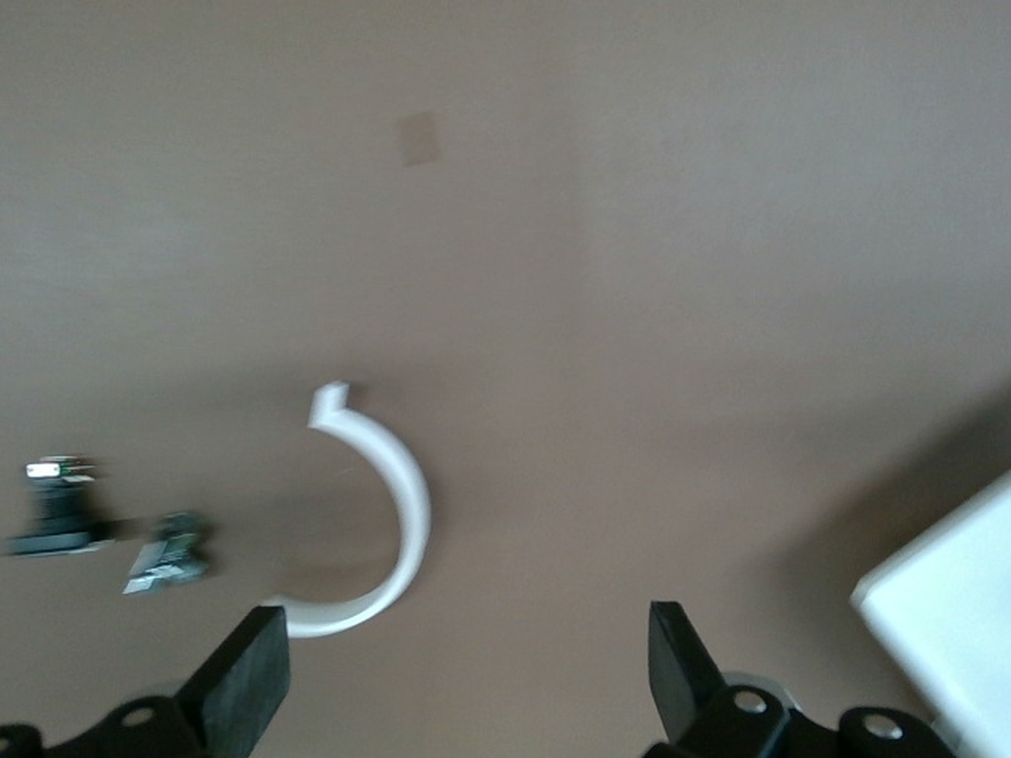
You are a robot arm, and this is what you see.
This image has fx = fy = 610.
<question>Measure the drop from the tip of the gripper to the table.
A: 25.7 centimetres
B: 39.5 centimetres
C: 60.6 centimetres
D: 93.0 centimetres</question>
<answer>A</answer>
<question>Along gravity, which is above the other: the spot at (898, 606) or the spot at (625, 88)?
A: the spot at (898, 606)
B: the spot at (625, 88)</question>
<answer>A</answer>
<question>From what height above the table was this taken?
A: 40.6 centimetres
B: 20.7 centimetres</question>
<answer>A</answer>
